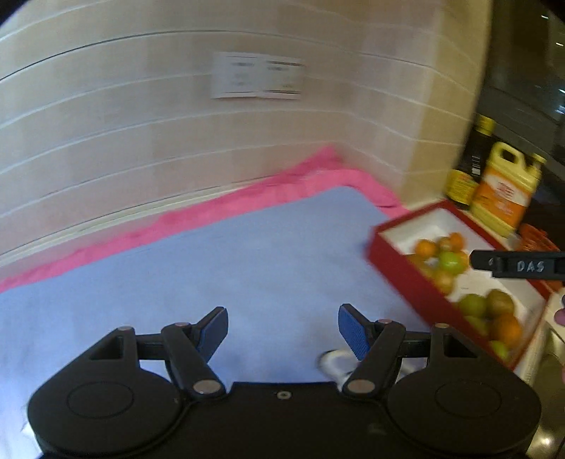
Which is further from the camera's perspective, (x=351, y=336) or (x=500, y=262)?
(x=500, y=262)

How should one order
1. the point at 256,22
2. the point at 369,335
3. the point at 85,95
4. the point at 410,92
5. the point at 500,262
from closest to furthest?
the point at 369,335 < the point at 500,262 < the point at 85,95 < the point at 256,22 < the point at 410,92

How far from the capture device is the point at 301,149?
0.558 m

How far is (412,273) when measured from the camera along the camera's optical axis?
1.083 ft

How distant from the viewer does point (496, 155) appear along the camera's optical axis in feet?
1.560

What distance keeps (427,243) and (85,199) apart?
0.603 metres

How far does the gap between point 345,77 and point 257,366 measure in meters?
0.573

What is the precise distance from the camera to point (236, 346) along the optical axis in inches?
11.19

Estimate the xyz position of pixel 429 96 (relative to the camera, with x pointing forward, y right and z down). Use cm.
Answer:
(37.8, 26.9, -27.4)

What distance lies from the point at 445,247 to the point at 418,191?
0.662 feet

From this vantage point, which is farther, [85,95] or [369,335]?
[85,95]

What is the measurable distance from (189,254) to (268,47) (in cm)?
38.4

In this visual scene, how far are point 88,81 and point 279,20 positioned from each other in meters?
0.336

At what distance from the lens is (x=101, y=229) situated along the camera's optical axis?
39.0 centimetres

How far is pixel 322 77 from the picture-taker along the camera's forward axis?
0.463 m

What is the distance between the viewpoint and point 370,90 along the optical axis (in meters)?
0.472

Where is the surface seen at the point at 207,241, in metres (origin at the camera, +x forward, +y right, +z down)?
(0.416, -0.125, -0.005)

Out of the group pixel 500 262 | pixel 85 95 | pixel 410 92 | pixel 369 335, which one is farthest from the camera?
pixel 410 92

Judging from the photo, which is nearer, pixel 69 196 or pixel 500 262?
pixel 500 262

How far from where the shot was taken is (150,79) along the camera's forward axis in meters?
0.311

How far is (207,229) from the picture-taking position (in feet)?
1.445

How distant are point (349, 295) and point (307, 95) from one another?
15.60 inches

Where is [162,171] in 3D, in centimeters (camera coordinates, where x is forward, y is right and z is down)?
(42.0, -21.5, -13.0)
